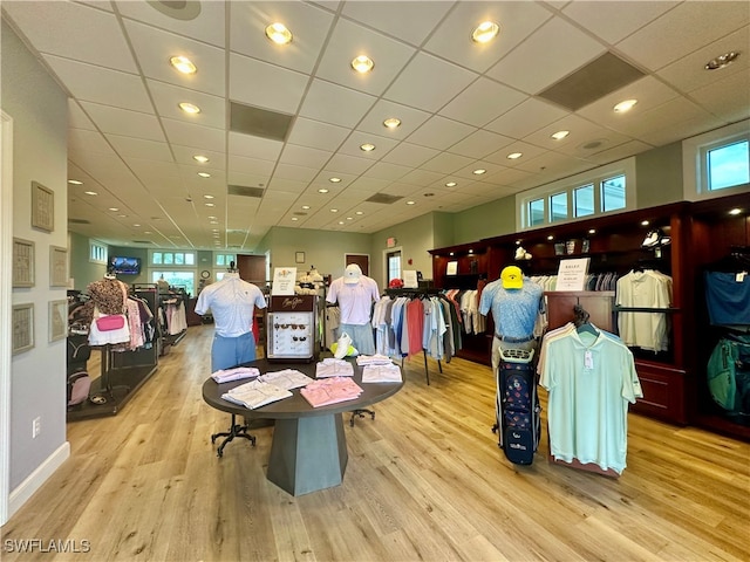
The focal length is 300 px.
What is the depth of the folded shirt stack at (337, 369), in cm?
212.5
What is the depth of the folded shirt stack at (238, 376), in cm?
200.6
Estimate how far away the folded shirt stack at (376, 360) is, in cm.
231.4
